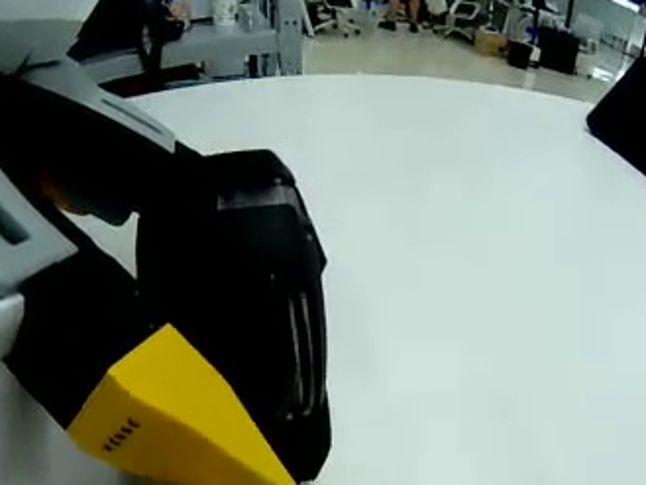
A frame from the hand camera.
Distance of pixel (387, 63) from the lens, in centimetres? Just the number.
319.6
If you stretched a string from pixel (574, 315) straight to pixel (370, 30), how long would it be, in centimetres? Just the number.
470.8
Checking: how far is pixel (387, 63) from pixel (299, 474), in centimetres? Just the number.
350.0
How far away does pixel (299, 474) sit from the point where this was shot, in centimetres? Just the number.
10.6
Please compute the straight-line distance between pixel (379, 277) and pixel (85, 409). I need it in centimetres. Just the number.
14.9
